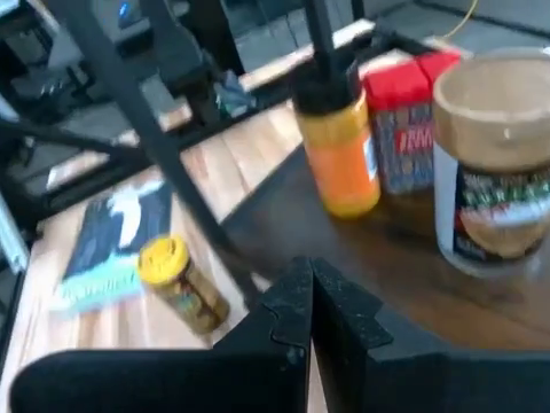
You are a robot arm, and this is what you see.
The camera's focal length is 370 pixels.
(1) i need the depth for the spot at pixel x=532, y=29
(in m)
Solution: 2.064 m.
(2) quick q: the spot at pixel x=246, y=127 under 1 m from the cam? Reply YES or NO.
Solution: YES.
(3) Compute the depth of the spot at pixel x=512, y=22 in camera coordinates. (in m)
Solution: 2.189 m.
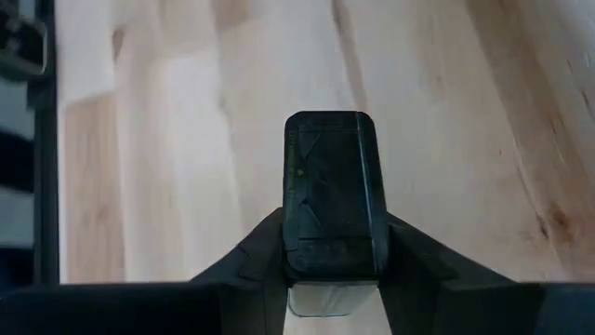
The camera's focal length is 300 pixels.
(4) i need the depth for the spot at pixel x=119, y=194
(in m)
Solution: 0.218 m.
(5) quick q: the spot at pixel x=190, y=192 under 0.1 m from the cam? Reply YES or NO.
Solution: NO.
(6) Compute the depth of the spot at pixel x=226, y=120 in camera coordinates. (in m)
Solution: 0.215 m.
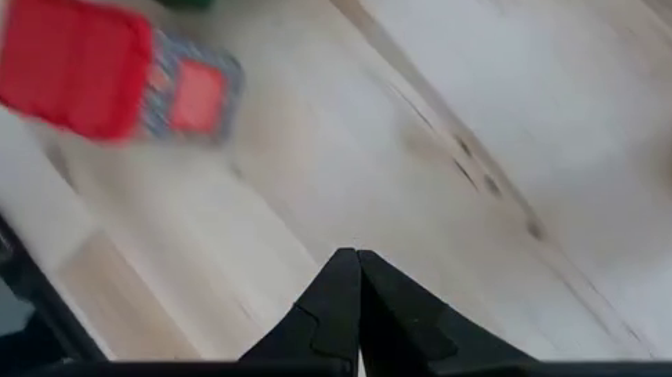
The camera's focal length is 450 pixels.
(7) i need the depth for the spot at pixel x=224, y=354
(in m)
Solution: 0.238 m.
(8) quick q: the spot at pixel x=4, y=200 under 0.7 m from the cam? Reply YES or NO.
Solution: YES.
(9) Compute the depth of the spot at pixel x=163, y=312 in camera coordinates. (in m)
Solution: 0.245 m.
